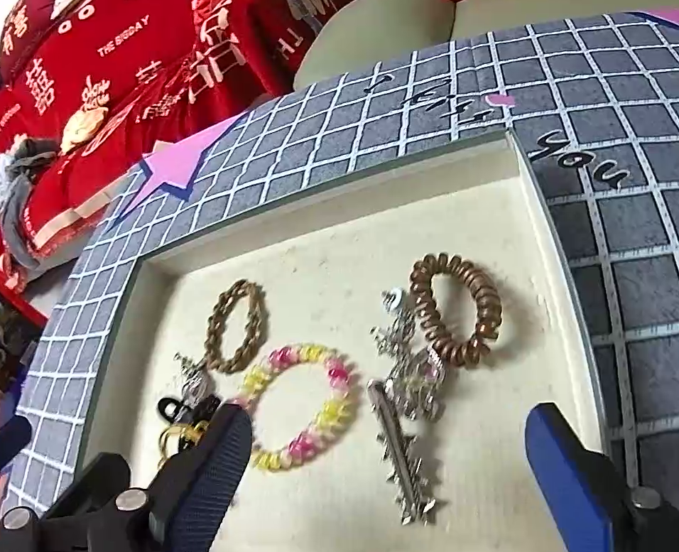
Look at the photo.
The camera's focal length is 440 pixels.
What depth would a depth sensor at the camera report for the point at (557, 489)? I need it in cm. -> 7.8 centimetres
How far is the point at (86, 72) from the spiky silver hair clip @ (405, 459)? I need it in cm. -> 199.2 centimetres
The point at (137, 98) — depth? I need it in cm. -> 126.0 centimetres
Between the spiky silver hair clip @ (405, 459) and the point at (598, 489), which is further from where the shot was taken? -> the spiky silver hair clip @ (405, 459)
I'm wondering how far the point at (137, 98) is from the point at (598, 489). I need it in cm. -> 153.5 centimetres
